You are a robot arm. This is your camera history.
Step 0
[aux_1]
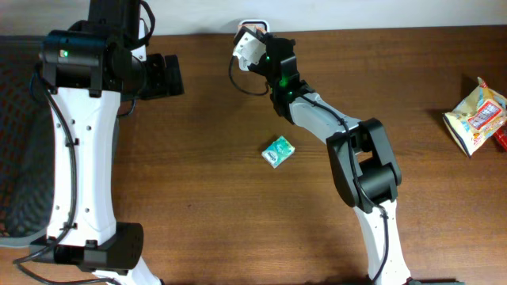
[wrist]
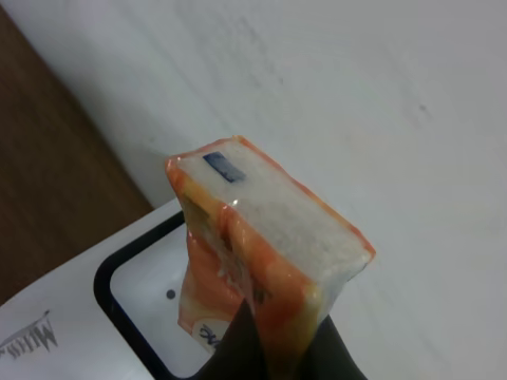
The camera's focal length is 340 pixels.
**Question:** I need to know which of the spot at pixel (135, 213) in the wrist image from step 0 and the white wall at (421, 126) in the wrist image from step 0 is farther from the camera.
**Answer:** the spot at pixel (135, 213) in the wrist image from step 0

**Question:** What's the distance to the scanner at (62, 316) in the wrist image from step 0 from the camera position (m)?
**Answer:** 0.15 m

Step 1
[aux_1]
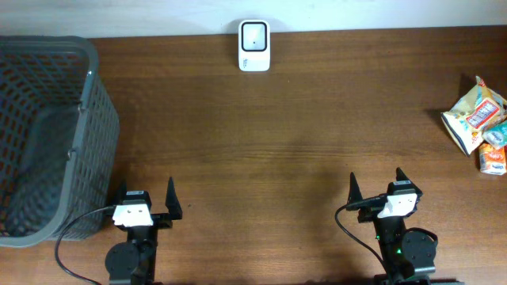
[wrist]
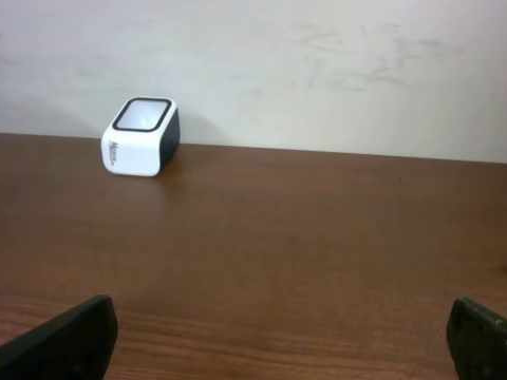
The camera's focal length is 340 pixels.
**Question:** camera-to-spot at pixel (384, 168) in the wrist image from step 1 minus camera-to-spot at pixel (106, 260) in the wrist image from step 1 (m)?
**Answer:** 0.19 m

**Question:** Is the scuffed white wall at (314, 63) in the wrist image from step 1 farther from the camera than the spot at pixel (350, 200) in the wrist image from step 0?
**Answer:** yes

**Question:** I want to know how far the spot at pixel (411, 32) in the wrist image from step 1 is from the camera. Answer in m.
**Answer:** 0.52 m

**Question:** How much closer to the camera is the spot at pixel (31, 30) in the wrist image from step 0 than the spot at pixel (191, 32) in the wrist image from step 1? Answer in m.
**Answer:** 0.28 m

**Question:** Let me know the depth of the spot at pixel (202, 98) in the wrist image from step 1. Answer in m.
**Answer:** 0.62 m

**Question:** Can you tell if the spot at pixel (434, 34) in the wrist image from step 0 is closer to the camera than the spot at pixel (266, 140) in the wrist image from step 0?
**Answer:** yes

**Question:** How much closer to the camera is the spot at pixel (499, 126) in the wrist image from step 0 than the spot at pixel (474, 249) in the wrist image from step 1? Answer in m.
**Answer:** 0.20 m

